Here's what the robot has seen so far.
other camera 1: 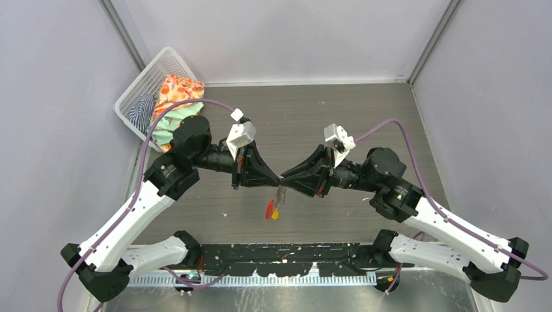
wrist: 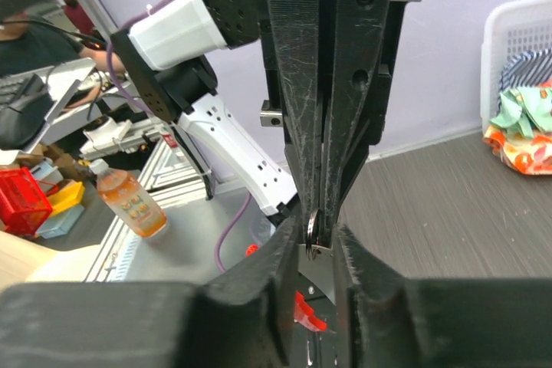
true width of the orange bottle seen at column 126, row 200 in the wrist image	8 centimeters.
